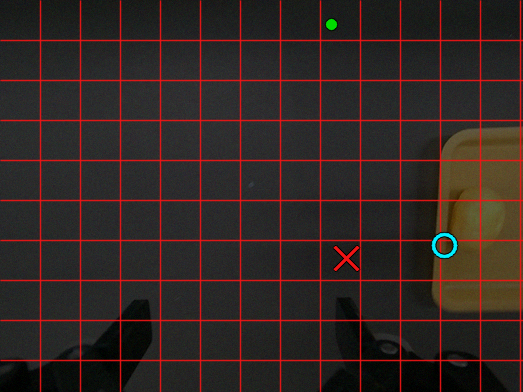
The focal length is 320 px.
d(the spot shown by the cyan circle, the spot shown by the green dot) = 13.3in
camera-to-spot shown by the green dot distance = 16.4in
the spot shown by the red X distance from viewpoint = 18.5in
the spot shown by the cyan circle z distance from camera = 17.3in
